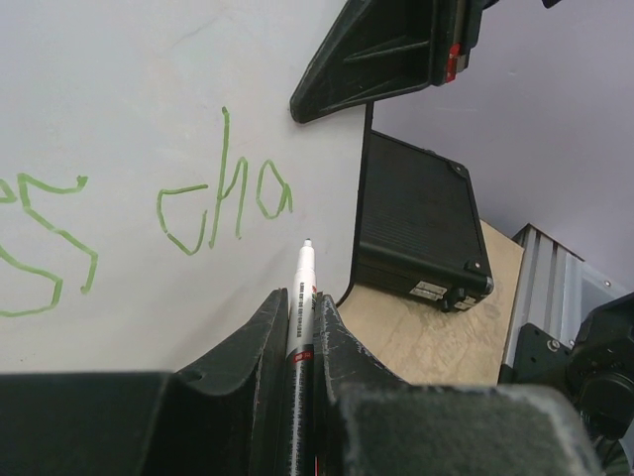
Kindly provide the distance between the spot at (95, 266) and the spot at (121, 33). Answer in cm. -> 9.9cm
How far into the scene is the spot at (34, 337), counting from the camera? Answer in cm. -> 17.5cm
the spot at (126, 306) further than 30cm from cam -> No
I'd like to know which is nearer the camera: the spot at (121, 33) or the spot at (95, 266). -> The spot at (121, 33)
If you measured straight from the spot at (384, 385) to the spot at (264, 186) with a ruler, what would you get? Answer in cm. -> 16.2cm
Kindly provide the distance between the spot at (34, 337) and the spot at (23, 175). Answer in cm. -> 8.2cm
